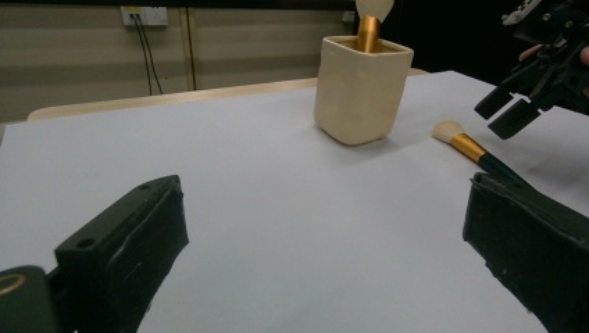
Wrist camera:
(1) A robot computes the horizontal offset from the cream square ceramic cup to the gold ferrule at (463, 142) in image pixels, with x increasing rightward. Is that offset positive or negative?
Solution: positive
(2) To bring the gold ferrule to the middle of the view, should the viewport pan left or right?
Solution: right
